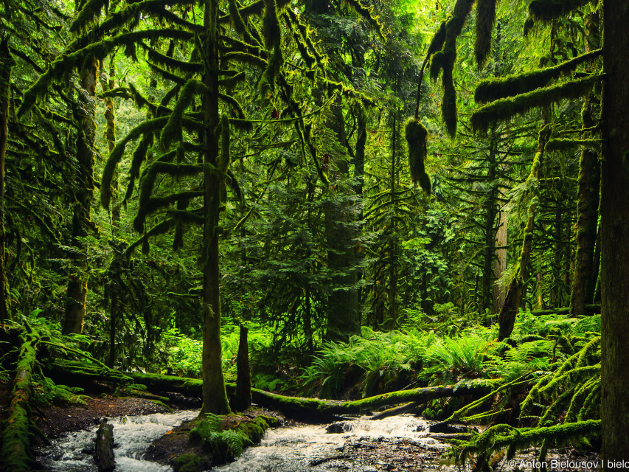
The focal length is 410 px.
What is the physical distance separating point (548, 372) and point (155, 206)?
6169 mm

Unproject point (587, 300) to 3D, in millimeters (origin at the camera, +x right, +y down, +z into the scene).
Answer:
(6751, 1595, 9918)

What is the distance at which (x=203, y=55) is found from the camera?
20.7 ft

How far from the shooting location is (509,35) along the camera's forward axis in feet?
34.3

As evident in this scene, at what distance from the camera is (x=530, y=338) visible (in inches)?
359

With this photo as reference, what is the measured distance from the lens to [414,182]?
226 inches

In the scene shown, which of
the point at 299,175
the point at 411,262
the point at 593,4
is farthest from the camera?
the point at 411,262

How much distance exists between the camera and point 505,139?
477 inches

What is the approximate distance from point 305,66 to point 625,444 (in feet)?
26.1

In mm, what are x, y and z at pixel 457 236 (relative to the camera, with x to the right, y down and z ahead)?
(5930, 13, 16766)

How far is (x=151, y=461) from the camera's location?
5419mm

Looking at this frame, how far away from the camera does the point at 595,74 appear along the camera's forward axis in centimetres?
374

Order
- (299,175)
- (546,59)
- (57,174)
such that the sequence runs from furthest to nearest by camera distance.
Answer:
1. (299,175)
2. (57,174)
3. (546,59)

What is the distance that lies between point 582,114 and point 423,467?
7.83 metres

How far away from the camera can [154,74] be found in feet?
23.7

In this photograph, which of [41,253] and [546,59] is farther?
[41,253]

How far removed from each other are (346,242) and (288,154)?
9.63ft

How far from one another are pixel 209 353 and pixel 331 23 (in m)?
9.68

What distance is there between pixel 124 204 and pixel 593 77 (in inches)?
222

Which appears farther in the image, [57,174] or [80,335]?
[57,174]

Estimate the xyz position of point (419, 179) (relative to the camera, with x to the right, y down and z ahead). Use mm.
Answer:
(1471, -792, 5696)

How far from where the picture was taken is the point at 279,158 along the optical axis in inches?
456

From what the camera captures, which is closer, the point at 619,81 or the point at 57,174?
the point at 619,81
